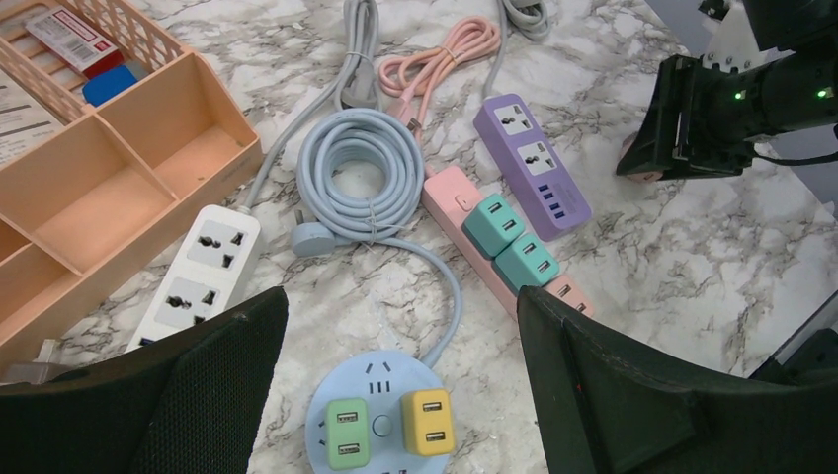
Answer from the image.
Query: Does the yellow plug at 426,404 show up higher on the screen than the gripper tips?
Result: No.
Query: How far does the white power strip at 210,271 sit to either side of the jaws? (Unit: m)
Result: The lateral offset of the white power strip at 210,271 from the gripper fingertips is 0.149 metres to the left.
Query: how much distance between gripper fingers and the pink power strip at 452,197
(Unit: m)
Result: The pink power strip at 452,197 lies roughly 0.255 metres from the fingertips.
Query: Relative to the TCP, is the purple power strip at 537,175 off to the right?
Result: yes
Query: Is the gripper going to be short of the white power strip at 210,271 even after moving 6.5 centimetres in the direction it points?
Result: yes
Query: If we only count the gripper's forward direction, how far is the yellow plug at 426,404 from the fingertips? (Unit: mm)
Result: Counting only the direction the gripper points, the yellow plug at 426,404 is ahead of the jaw tips by 15 millimetres.
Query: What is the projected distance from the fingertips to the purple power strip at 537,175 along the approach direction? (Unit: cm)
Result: The remaining forward travel before the fingers are even with the purple power strip at 537,175 is 24.1 centimetres.
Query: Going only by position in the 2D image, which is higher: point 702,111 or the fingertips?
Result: In the 2D image, point 702,111 appears higher than the fingertips.
